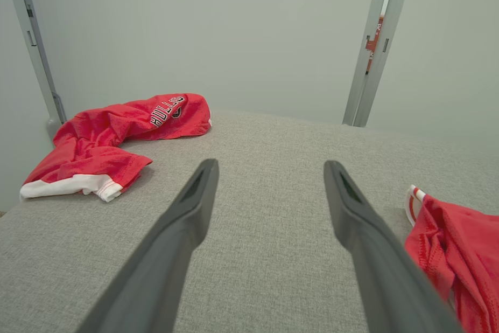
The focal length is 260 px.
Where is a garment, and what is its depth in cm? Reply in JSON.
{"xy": [86, 166], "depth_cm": 28.2}
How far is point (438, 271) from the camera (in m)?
0.188
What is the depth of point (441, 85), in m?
0.746
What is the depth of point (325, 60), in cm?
75.7
